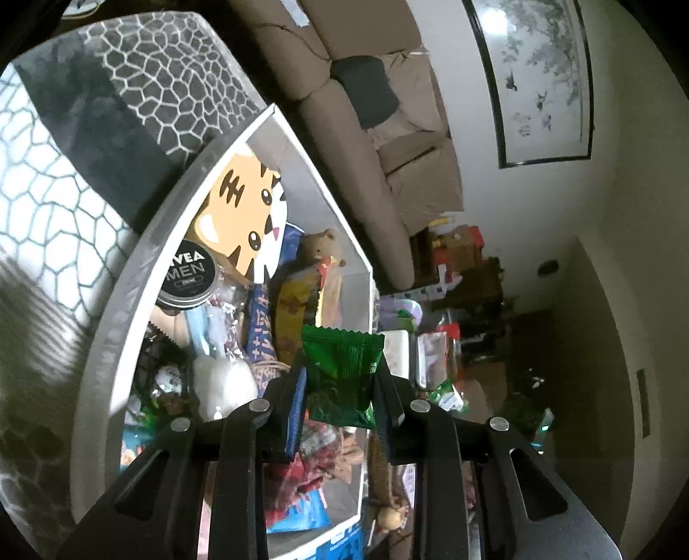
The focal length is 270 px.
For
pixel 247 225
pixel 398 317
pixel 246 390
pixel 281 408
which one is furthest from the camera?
pixel 398 317

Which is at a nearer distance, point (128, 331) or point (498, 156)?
point (128, 331)

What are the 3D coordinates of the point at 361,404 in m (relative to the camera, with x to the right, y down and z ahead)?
(0.010, 0.049, 0.103)

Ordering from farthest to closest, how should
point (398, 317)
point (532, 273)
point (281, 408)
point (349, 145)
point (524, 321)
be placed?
point (524, 321)
point (532, 273)
point (349, 145)
point (398, 317)
point (281, 408)

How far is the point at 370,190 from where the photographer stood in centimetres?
114.0

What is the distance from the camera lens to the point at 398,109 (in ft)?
3.742

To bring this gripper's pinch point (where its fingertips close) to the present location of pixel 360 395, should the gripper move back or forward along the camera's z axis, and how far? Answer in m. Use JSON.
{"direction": "back", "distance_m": 0.028}

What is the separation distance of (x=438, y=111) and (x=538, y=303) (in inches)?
127.20

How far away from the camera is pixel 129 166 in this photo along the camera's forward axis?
171 millimetres

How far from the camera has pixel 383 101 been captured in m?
1.060

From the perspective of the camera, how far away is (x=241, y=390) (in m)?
0.168

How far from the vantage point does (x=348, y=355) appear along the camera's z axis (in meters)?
0.101

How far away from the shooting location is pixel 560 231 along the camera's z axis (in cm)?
201.0

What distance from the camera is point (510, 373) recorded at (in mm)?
1834

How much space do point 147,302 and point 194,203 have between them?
2.47 inches

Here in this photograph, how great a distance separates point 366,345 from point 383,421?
31mm

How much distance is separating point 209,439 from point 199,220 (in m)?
0.169

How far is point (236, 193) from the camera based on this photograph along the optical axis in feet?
0.736

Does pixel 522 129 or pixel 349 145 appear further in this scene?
pixel 522 129

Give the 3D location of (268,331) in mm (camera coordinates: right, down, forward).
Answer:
(-71, 45, 260)

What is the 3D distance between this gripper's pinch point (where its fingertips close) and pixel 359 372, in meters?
0.030

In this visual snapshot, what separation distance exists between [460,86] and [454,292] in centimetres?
185.0

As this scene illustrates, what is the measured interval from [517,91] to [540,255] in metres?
1.876

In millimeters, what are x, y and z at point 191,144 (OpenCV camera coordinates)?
(-172, -167, 244)

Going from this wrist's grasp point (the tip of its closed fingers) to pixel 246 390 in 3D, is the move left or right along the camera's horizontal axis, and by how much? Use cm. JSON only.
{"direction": "left", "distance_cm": 6.6}

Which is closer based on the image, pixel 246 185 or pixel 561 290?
pixel 246 185

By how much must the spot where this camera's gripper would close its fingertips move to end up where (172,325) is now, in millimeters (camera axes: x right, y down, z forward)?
(-121, -7, 36)
